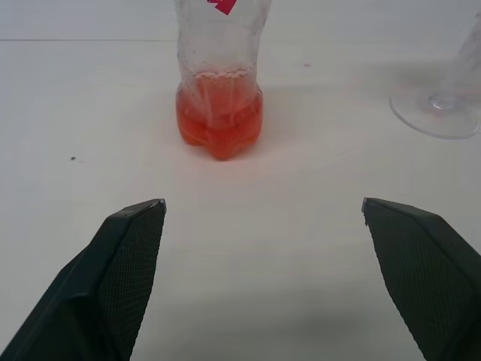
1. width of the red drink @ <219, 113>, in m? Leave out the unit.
0.053
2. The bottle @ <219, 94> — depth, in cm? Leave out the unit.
16.7
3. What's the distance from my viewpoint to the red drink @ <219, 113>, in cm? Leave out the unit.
17.4
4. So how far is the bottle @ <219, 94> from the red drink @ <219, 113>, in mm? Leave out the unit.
11
